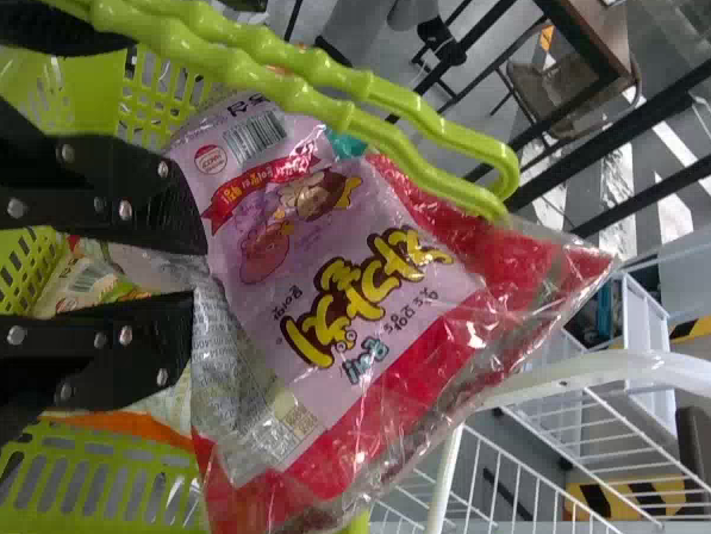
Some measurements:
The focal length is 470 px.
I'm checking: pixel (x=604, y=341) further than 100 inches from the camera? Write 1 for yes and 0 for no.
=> 0
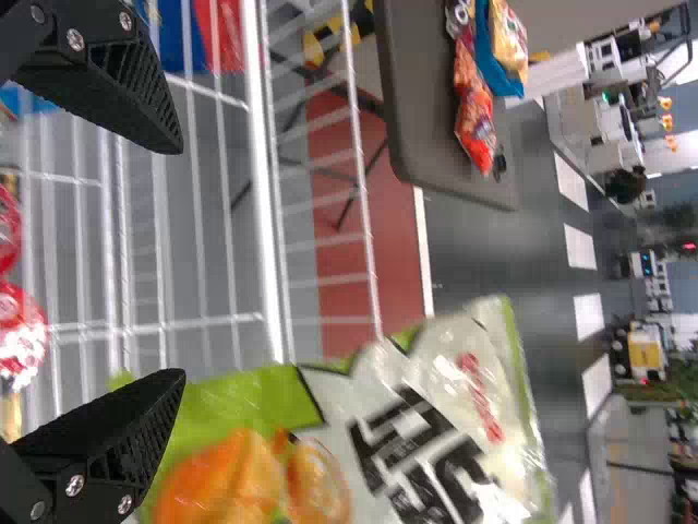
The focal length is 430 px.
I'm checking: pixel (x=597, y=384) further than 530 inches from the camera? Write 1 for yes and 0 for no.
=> 0
